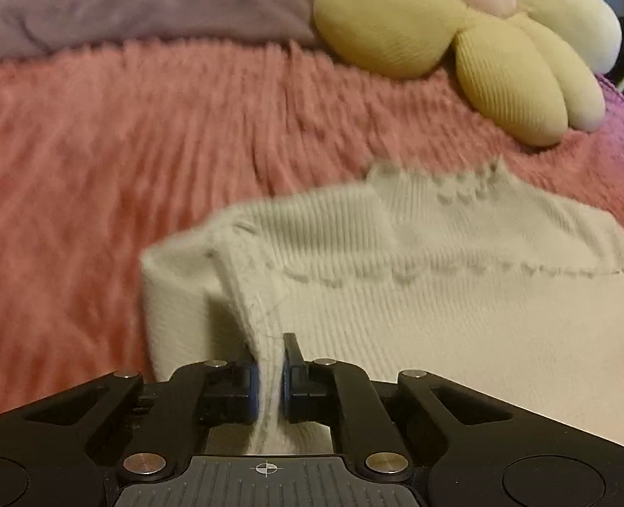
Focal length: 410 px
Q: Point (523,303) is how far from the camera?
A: Along the camera's viewing axis, point (523,303) is 21.4 cm out.
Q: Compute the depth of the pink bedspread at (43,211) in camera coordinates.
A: Looking through the camera, the pink bedspread at (43,211) is about 21.0 cm away.
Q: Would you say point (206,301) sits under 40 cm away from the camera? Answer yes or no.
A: Yes.
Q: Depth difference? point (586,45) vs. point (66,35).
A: The extra depth of point (586,45) over point (66,35) is 11.6 cm.
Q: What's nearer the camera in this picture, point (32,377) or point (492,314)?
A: Weighing point (32,377) against point (492,314) for camera distance, the nearer is point (32,377).
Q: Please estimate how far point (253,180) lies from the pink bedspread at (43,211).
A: Between point (253,180) and the pink bedspread at (43,211), the distance is 13.9 cm.
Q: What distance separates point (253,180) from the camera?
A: Relative to the camera, point (253,180) sits at a depth of 26.9 cm.
